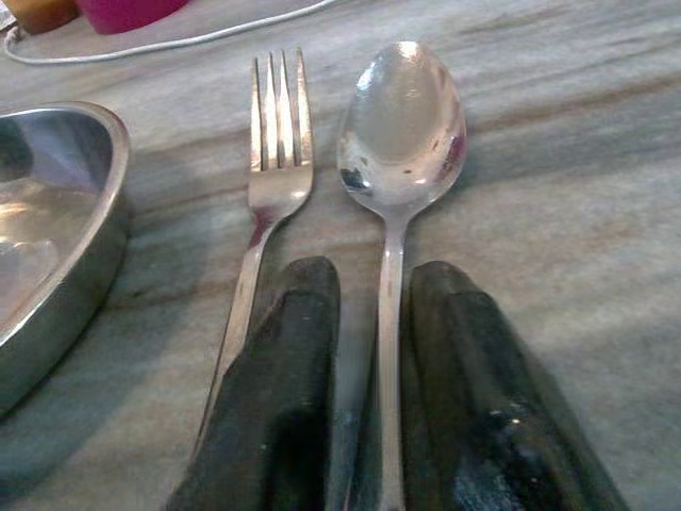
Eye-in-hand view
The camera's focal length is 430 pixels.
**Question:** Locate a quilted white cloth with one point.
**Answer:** quilted white cloth not visible

**Question:** How much distance separates the camera from the spot at pixel column 137, row 266? Don't use digits.
**Answer:** one hundred twenty-eight millimetres

**Question:** What depth does the camera see the spot at pixel column 664, row 240 at? Don't use digits.
**Answer:** ninety-four millimetres

**Question:** Point to the spoon.
**Answer:** column 396, row 138

